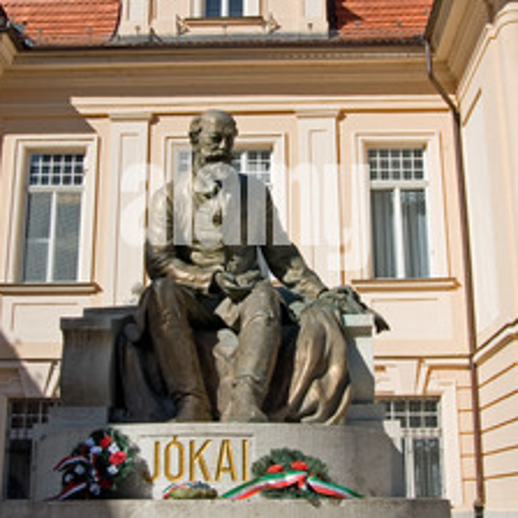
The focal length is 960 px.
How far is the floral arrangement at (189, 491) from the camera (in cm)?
516.2
